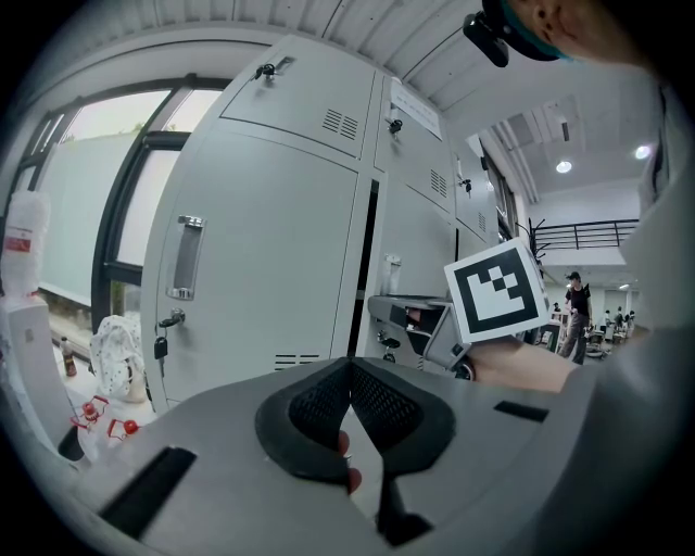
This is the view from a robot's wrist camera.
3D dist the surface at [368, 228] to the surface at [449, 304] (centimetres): 19.8
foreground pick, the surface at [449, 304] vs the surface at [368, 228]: surface at [449, 304]
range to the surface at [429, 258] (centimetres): 34.4
